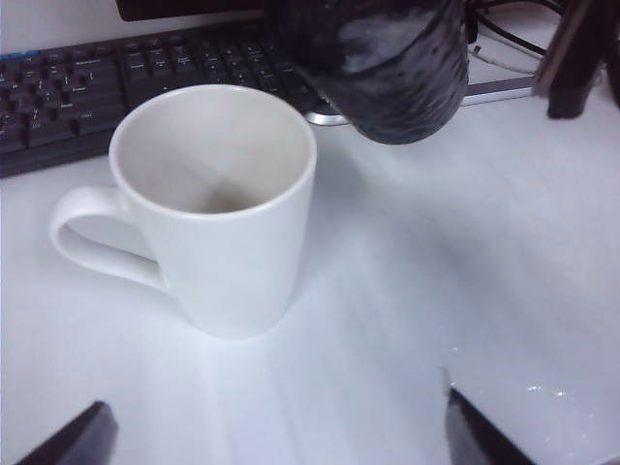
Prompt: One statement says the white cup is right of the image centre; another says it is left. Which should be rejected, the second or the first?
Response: the first

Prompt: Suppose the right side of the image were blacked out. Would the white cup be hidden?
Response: no

